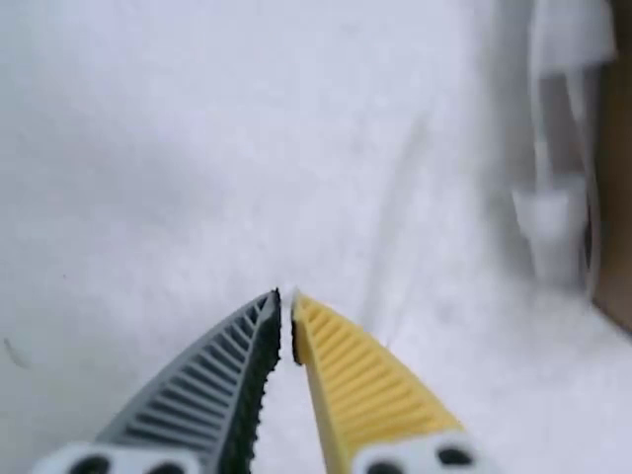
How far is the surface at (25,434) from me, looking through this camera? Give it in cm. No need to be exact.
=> 21 cm
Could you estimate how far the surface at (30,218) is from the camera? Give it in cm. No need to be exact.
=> 17 cm
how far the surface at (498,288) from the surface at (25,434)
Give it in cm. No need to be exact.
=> 22 cm
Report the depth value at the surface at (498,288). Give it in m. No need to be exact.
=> 0.18 m
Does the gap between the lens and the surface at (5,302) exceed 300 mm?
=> no
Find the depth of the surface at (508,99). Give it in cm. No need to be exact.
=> 16 cm
